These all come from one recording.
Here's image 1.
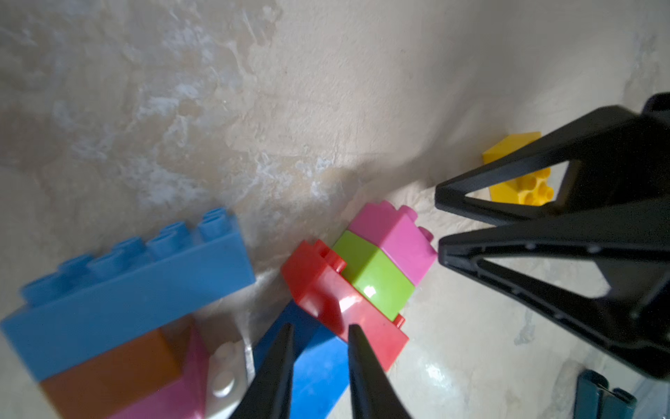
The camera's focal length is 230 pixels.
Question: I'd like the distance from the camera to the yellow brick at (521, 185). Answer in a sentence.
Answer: The yellow brick at (521, 185) is at a depth of 14.5 centimeters.

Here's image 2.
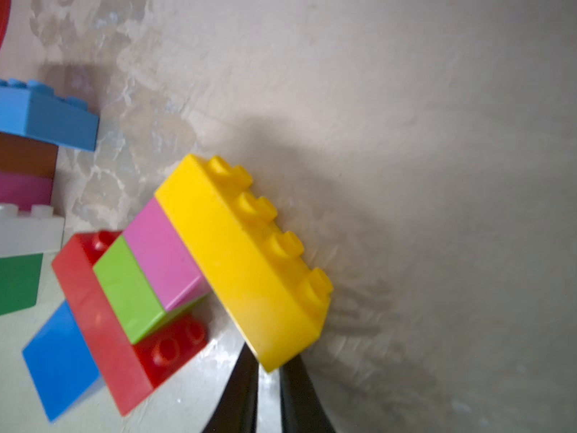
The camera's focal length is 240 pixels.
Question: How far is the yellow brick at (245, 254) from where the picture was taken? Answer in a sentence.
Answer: From the look of it, the yellow brick at (245, 254) is 7.3 centimeters from the camera.

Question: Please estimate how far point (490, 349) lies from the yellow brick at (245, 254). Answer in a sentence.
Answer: The distance of point (490, 349) from the yellow brick at (245, 254) is about 8.3 centimeters.

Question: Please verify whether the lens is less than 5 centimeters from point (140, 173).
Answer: no

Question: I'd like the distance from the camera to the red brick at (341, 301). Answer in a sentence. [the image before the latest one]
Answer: Along the camera's viewing axis, the red brick at (341, 301) is 9.6 centimeters out.

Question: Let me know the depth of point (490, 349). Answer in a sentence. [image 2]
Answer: In camera coordinates, point (490, 349) has a depth of 8.4 centimeters.

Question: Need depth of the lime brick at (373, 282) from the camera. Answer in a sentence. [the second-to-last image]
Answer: The lime brick at (373, 282) is at a depth of 10.1 centimeters.

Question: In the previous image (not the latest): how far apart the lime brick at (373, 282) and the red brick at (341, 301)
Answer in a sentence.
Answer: The segment joining the lime brick at (373, 282) and the red brick at (341, 301) has a length of 1.6 centimeters.

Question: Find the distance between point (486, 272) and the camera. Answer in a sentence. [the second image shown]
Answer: The z-distance from the camera to point (486, 272) is 8.4 centimeters.

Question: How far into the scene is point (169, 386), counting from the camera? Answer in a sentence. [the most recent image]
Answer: The z-distance from the camera to point (169, 386) is 11.6 centimeters.

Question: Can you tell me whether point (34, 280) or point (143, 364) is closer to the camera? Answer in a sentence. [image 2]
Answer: Between point (34, 280) and point (143, 364), the one closer to the camera is point (143, 364).

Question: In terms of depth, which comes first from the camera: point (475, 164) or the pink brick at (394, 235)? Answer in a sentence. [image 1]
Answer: Checking point (475, 164) against the pink brick at (394, 235), the one with less depth is the pink brick at (394, 235).

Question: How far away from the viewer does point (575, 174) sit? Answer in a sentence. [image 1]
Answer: The camera is separated from point (575, 174) by 10.3 centimeters.

